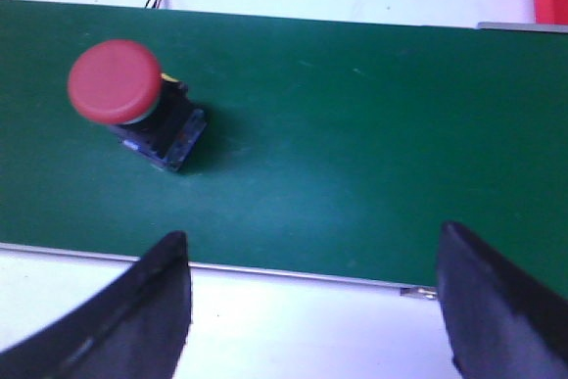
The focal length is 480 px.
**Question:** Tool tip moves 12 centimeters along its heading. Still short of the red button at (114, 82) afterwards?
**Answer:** Nope.

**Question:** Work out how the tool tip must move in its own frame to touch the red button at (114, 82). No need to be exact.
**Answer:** Left by 0.08 meters, then up by 0.02 meters, then forward by 0.09 meters.

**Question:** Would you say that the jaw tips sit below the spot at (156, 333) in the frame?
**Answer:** Nope.

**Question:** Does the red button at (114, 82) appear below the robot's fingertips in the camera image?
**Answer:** Nope.

